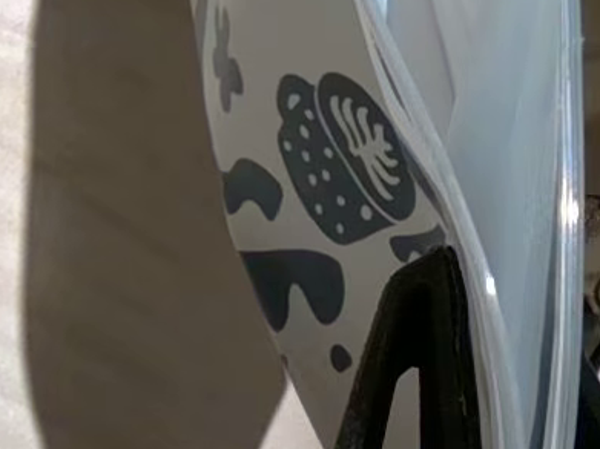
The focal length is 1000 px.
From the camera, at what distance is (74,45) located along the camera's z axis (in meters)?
0.274

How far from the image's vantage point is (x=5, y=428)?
23.4cm

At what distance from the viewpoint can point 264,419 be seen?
10.10 inches

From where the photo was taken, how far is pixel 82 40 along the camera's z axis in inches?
10.84

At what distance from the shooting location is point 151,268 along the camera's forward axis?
0.260 meters
